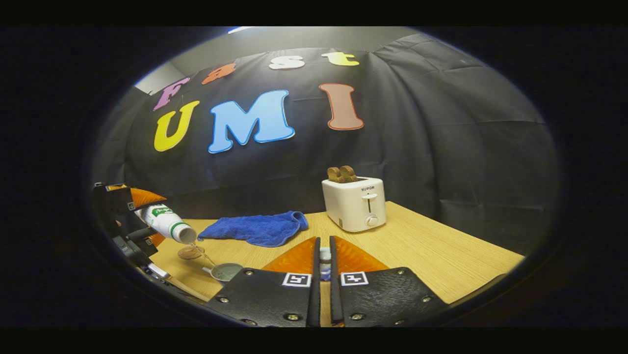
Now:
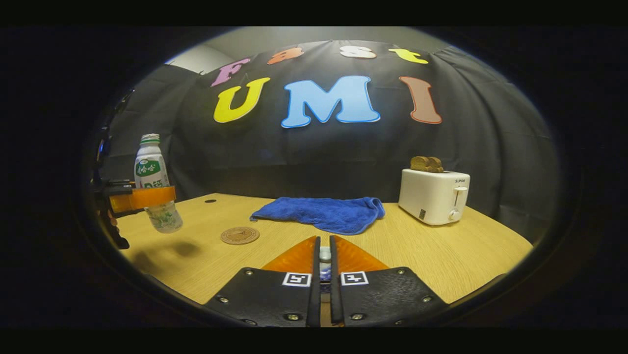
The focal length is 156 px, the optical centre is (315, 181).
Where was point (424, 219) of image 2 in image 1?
[343, 227]
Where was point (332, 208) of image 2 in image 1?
[262, 224]
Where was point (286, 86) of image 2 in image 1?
[212, 109]
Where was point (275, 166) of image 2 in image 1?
[210, 190]
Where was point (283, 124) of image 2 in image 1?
[210, 149]
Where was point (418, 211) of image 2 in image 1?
[337, 220]
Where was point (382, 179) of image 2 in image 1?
[309, 191]
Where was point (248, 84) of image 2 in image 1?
[181, 109]
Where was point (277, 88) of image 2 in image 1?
[205, 112]
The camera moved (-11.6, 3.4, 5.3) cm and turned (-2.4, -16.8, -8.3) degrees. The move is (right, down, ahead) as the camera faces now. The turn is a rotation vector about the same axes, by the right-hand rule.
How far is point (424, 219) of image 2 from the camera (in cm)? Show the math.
Same point in image 1: (343, 227)
Lens distortion: too large to triangulate
Depth ≈ 33.4 cm
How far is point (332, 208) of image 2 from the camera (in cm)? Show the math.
Same point in image 1: (262, 224)
Lens distortion: too large to triangulate
Depth ≈ 53.1 cm
